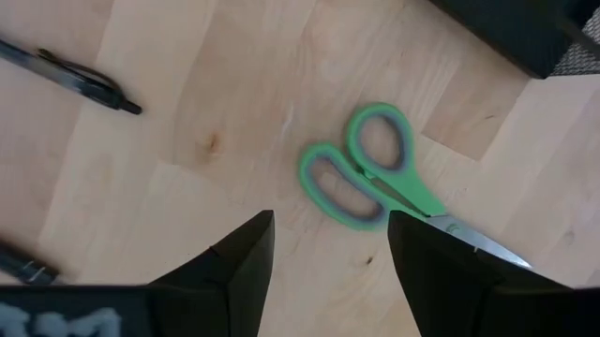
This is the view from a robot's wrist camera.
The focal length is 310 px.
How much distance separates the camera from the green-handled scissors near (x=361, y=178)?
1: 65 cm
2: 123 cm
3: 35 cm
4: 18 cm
4: 18 cm
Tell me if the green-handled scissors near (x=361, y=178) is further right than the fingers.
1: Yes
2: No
1: Yes
